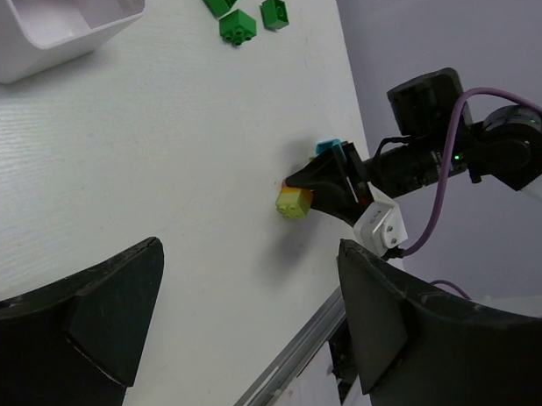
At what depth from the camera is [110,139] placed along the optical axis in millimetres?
285

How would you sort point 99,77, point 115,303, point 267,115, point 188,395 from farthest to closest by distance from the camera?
point 267,115 > point 188,395 > point 99,77 > point 115,303

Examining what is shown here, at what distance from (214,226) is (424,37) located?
0.588 metres

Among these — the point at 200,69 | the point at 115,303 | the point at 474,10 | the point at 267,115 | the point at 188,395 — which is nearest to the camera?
the point at 115,303

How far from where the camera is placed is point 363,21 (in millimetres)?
727

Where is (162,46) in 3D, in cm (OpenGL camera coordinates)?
(-10.7, 15.4, -33.7)

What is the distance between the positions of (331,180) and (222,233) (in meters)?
0.144

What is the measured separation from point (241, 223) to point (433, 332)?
1.134 feet

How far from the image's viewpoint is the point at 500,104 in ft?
2.120

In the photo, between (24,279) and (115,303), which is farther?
(24,279)

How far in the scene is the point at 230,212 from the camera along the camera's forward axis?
39.2 centimetres

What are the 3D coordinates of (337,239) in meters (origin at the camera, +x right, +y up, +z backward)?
(0.113, -0.063, -0.592)

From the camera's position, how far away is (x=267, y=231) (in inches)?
17.44

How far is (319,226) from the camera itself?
1.800ft

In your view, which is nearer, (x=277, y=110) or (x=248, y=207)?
(x=248, y=207)

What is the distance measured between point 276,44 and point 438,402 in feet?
1.672

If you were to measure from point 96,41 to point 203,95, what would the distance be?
0.137m

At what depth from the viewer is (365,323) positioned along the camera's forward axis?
10.8 centimetres

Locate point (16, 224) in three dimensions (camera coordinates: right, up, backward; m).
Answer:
(-0.173, -0.014, -0.226)

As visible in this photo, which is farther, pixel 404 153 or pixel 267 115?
pixel 267 115

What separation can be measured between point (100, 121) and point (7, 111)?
0.065 meters

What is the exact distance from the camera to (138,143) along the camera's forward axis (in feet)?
1.005

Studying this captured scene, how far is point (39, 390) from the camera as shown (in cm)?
6.8
